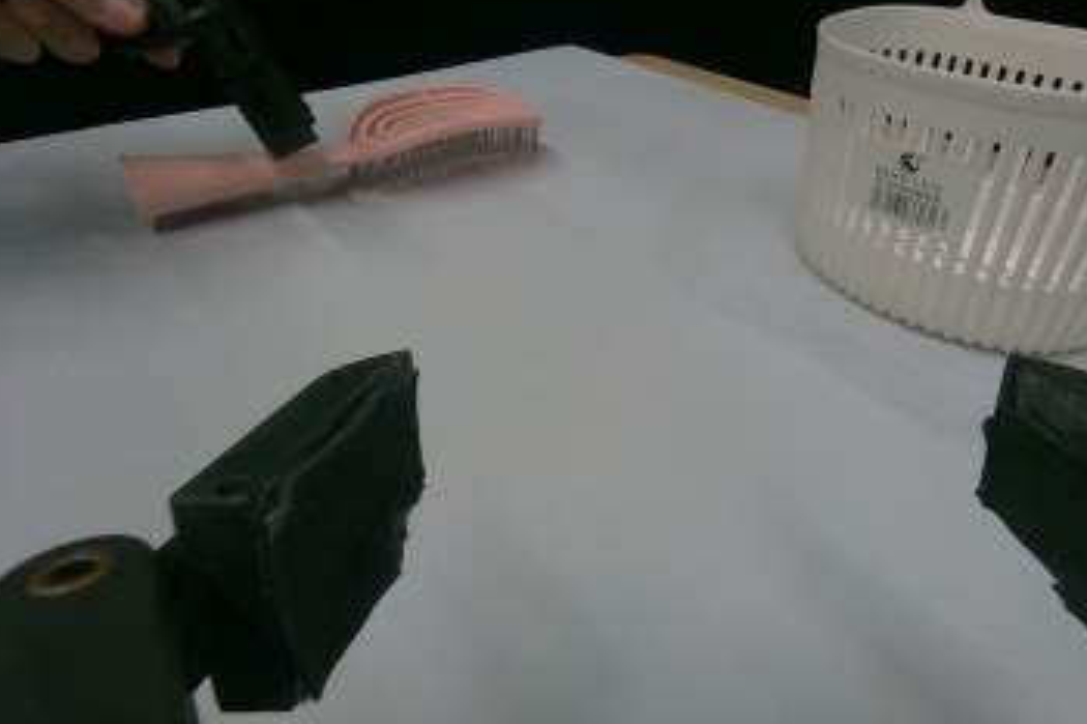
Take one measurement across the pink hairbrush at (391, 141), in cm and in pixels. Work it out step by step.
True span ~ 21.0 cm
Opposite edges: (136, 203), (529, 109)
Span in the image = sqrt((529 - 136)**2 + (203 - 109)**2) = 404 px
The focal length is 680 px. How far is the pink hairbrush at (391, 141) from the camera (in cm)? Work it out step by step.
Depth = focal length * true span / span in the image = 680 * 21.0 / 404 = 35.3 cm
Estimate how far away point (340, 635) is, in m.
0.073
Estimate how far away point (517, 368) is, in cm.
25.8
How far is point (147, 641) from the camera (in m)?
0.051
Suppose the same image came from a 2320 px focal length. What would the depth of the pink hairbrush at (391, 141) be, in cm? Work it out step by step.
Depth = focal length * true span / span in the image = 2320 * 21.0 / 404 = 120.6 cm
